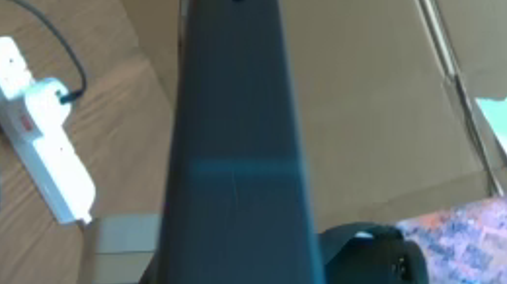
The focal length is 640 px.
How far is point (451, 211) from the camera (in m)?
1.02
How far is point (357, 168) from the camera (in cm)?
101.8
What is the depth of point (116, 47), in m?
0.93
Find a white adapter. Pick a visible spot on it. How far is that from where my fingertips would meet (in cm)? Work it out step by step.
Where the fingertips would meet: at (227, 278), depth ≈ 9.5 cm
White adapter: at (30, 109), depth ≈ 61.1 cm
Ahead = object depth - fingertip depth = 61.1 - 9.5 = 51.6 cm
Right of the fingertips ≈ -19.6 cm
Down from the fingertips ≈ 1.9 cm
Total distance = √(ahead² + right² + down²) = √(51.6² + (-19.6)² + 1.9²) = 55.2 cm
